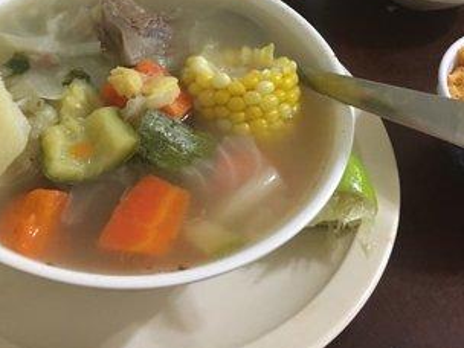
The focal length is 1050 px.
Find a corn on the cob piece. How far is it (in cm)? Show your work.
Pixel: (244, 89)
Edges: (182, 80), (299, 96)
Size in the image = √((299 - 182)² + (96 - 80)²) = 118 px
Actual size ≈ 4.7 cm
Distance from the camera = focal length · actual size / size in the image = 1050 · 4.7 / 118 = 41.8 cm
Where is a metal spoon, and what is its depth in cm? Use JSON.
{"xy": [411, 109], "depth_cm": 40.5}
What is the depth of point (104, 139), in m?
0.396
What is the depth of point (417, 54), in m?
0.528
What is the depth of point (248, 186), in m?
0.408
